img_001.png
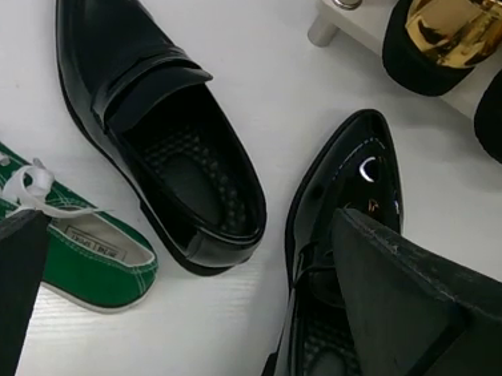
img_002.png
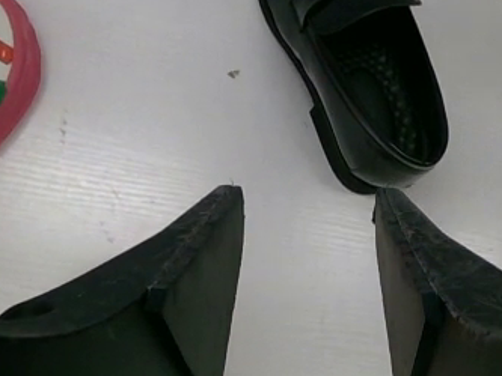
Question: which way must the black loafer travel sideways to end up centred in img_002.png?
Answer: Left

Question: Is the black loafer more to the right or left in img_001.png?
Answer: Left

